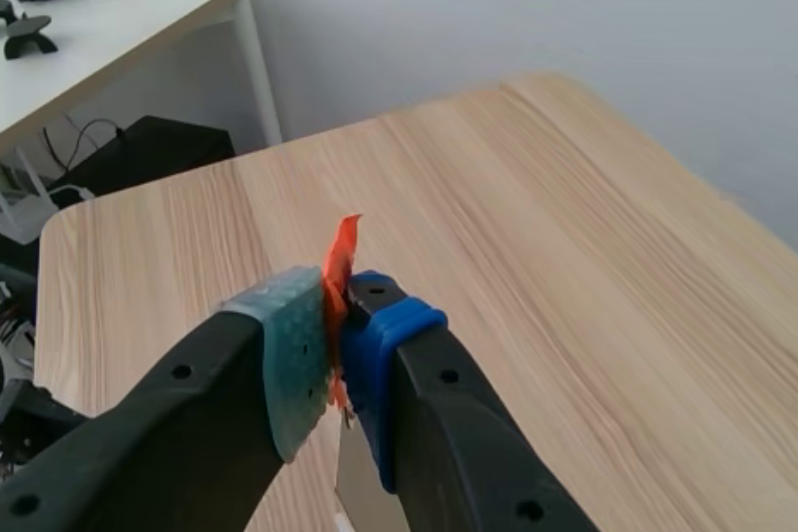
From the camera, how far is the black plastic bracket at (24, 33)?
approximately 96.8 centimetres
